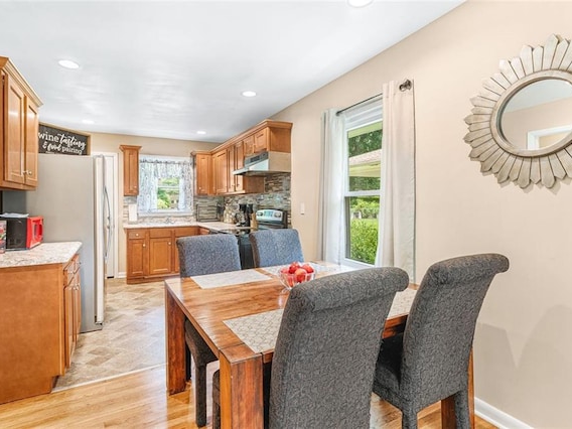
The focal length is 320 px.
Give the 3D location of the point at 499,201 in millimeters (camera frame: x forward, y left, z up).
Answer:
(1886, -1223, 72)

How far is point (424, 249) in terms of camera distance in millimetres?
2308

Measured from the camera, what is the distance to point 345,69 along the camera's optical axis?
2952 millimetres

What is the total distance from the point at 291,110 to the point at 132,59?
189 cm

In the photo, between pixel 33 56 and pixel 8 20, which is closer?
pixel 8 20

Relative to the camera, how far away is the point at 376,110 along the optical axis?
2.79m

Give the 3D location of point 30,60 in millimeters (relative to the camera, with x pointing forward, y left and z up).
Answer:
(2593, 2153, 1294)

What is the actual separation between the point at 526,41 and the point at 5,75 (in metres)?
3.03

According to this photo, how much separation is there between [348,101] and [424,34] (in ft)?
2.77

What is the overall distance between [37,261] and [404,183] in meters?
2.56

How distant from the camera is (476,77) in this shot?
198 cm

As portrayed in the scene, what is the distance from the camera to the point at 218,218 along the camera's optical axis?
6168 mm

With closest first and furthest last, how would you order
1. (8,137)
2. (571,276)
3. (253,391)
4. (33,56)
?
(253,391), (571,276), (8,137), (33,56)

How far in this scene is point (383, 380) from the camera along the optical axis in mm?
1455

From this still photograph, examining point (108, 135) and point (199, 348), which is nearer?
point (199, 348)

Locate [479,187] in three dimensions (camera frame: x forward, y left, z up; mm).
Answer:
(1977, -1165, 161)

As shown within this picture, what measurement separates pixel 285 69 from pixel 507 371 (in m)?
2.75

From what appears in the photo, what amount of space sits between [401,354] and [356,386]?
16.3 inches

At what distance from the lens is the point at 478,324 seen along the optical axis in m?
2.02

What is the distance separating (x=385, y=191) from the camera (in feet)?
8.26

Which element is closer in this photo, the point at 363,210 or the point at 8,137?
the point at 8,137

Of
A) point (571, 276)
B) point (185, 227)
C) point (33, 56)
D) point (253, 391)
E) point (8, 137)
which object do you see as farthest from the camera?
point (185, 227)

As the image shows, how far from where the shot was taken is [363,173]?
3.05 m
